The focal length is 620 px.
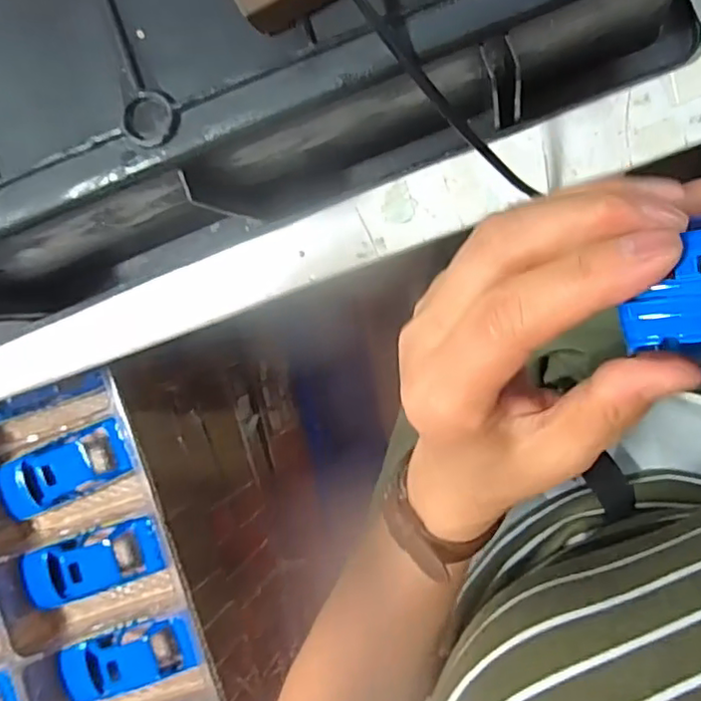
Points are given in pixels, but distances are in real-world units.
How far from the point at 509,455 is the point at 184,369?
486mm

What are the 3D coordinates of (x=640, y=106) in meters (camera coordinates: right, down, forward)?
(0.140, -0.118, 0.265)

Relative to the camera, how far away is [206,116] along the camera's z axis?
22.5 centimetres

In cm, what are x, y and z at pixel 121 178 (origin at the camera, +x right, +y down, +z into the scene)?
(-8.1, -6.4, 23.6)

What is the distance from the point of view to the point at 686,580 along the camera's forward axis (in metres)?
0.234

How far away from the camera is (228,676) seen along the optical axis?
0.537 metres

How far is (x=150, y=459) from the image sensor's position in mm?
524

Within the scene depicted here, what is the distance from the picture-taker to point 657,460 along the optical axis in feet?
1.234

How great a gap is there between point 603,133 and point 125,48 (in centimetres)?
20.7

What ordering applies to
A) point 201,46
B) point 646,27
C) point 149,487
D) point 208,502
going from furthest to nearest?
point 208,502
point 149,487
point 646,27
point 201,46

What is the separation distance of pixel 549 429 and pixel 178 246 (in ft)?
0.737

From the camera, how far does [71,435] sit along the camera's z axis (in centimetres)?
55.1

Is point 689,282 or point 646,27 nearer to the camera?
point 689,282

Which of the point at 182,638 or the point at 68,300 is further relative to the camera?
the point at 182,638

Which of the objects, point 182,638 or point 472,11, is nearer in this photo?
point 472,11

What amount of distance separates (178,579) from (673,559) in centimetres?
39.1

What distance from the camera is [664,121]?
0.865ft

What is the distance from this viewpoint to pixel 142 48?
0.230 meters

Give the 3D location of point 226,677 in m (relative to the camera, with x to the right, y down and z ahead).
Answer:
(-0.087, 0.246, 0.536)

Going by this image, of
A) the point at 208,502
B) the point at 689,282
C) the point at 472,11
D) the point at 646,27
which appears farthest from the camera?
the point at 208,502

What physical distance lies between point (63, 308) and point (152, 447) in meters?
0.208

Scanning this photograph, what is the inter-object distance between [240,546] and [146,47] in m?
0.477

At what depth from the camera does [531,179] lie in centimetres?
28.4
